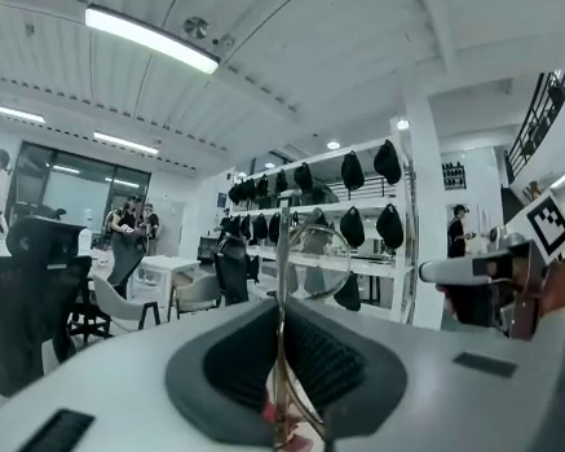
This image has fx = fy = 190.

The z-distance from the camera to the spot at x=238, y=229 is 2.2 meters.
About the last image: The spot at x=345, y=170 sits 1.3 meters from the camera.
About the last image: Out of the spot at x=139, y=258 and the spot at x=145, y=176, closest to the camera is the spot at x=139, y=258.
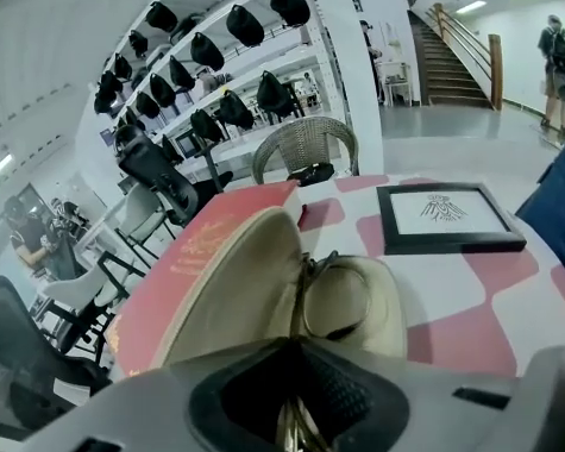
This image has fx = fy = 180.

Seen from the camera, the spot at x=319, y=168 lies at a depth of 0.9 meters.
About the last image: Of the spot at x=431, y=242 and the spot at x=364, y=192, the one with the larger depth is the spot at x=364, y=192.
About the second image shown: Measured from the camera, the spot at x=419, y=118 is 1.7 meters away.
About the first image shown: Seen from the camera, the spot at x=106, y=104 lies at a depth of 2.0 meters.
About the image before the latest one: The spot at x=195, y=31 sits 0.9 meters from the camera.
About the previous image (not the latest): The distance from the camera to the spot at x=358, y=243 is 1.2 meters.
